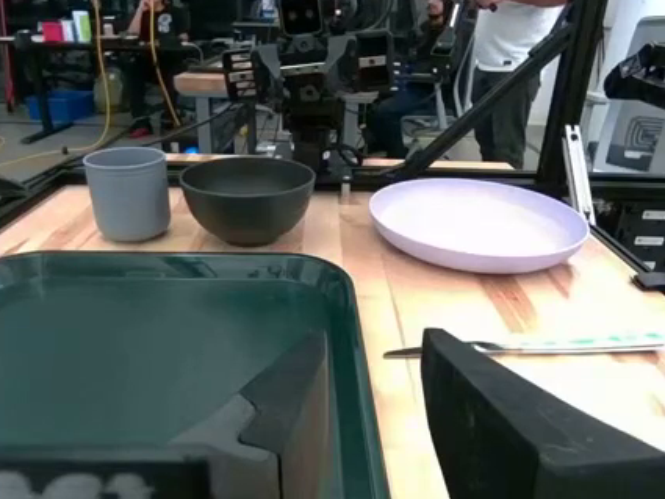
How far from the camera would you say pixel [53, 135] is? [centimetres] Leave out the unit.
372.4

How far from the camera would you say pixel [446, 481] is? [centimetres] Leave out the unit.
8.8

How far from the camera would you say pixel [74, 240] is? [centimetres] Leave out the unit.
57.8

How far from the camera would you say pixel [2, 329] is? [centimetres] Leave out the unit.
41.0

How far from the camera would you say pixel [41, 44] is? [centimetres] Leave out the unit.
344.0

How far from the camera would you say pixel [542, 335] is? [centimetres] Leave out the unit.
42.9

